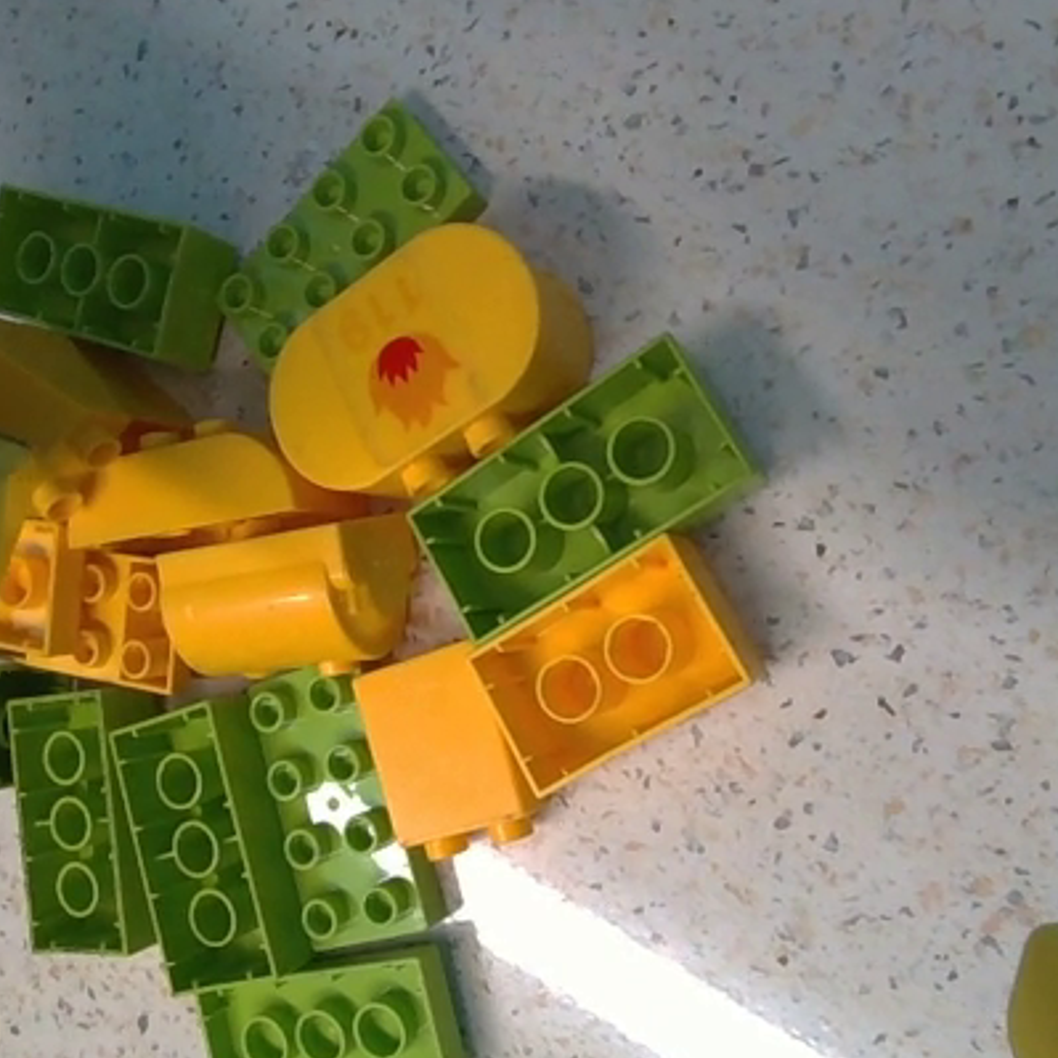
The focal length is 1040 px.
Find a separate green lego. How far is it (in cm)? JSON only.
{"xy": [640, 454], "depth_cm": 19.9}
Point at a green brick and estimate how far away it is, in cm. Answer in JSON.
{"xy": [125, 282], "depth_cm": 25.0}
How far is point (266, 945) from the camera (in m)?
0.228
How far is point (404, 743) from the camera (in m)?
0.222
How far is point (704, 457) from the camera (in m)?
0.194
